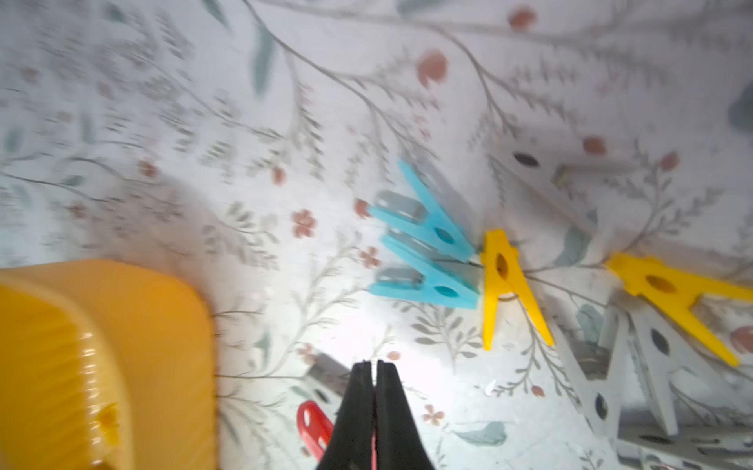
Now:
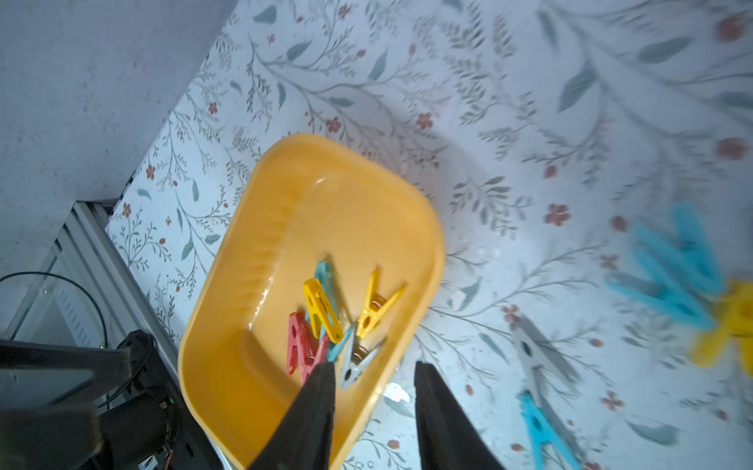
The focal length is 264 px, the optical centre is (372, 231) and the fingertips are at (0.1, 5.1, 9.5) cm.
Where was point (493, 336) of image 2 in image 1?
[302, 386]
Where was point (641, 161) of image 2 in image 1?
[353, 123]
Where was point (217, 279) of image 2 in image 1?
out of view
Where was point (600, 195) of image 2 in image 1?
[332, 182]
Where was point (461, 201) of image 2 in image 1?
[215, 246]
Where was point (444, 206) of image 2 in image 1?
[203, 257]
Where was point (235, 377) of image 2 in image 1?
out of view
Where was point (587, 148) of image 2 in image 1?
[298, 131]
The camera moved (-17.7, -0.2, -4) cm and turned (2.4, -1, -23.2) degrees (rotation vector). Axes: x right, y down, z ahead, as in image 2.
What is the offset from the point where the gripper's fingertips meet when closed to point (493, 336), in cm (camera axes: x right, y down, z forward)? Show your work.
Same point in image 1: (302, 386)
Lens distortion: small
Corrected for the turn = (302, 386) rotated by (-2.4, 1, 23.2) degrees = (247, 360)
Disparity in x = 247 - 493 = -246 px
Pixels from centre = 247 - 372 = -125 px
Depth = (focal length × move right - pixels from centre × move ahead) / disparity = (264 × (-17.7) - (-125) × (-4)) / (-246) = (-4672.8 - 500) / (-246) = -5172.8 / (-246) = 21.0 cm
Right of the camera ≈ 9.6 cm
Down from the camera ≈ 7.9 cm
From the fingertips = (right, down, depth) - fingertips = (9.6, 7.9, 21.0) - (0.1, 5.1, 9.5) = (9.5, 2.8, 11.5) cm
Between the fingers? no
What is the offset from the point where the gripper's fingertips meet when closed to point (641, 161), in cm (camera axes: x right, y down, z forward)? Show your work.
Same point in image 1: (353, 123)
Lens distortion: small
Corrected for the turn = (353, 123) rotated by (-2.4, 1, 23.2) degrees = (399, 138)
Disparity in x = 399 - 641 = -242 px
Pixels from centre = 399 - 372 = 27 px
Depth = (focal length × move right - pixels from centre × move ahead) / disparity = (264 × (-17.7) - 27 × (-4)) / (-242) = (-4672.8 - (-108)) / (-242) = -4564.8 / (-242) = 18.9 cm
Right of the camera ≈ 19.3 cm
Down from the camera ≈ -4.7 cm
From the fingertips = (right, down, depth) - fingertips = (19.3, -4.7, 18.9) - (0.1, 5.1, 9.5) = (19.2, -9.8, 9.4) cm
Between the fingers? no
